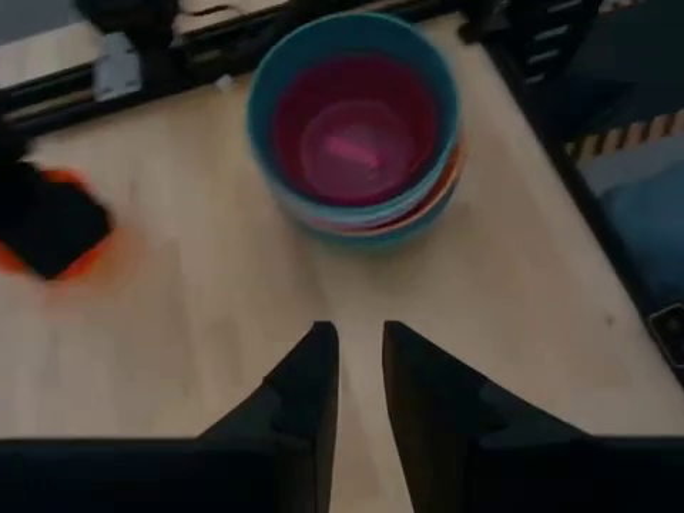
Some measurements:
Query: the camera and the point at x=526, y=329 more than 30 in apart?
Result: Nope.
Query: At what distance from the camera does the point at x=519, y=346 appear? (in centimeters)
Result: I'd say 39.5 cm.
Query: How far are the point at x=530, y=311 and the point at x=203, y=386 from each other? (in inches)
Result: Looks like 11.6 in.
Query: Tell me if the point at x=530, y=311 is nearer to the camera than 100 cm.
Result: Yep.
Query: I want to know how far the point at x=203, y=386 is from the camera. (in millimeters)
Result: The depth is 403 mm.
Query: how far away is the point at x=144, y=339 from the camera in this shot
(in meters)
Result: 0.427 m, roughly.
